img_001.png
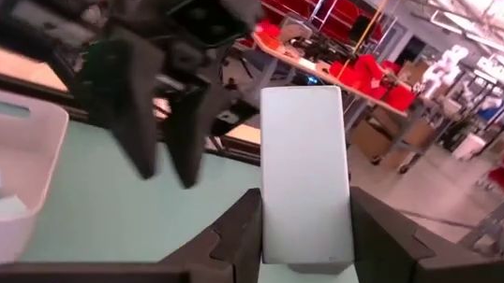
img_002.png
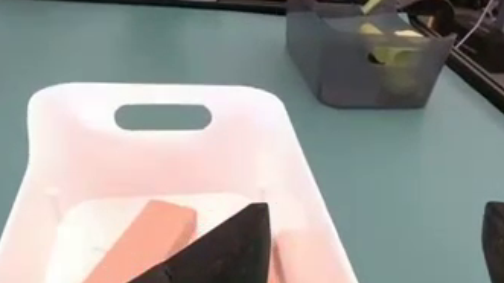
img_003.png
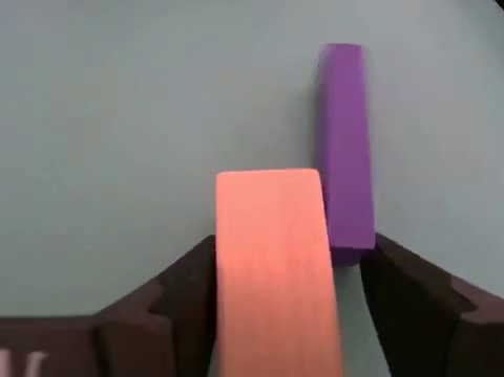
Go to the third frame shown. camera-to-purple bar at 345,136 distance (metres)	0.106
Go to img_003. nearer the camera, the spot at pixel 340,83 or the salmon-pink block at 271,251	salmon-pink block at 271,251
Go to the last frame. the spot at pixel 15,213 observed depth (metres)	0.113
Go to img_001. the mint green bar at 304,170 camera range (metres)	0.100
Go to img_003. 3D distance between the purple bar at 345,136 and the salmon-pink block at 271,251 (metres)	0.048
